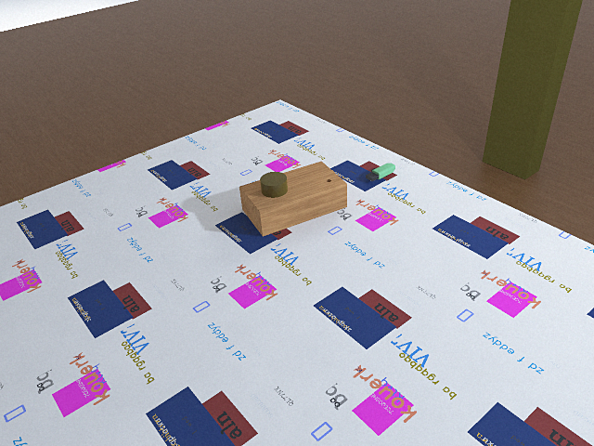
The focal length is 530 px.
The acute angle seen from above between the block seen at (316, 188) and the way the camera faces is 66 deg.
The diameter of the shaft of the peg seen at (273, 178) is 31 mm.
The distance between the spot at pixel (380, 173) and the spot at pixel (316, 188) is 110 mm.
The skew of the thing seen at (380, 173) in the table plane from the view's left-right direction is 38 deg.
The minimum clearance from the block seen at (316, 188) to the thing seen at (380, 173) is 52 mm.
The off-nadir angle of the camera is 53 deg.
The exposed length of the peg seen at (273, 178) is 16 mm.
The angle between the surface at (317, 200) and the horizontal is 90 deg.
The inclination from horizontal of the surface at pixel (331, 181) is 1 deg.
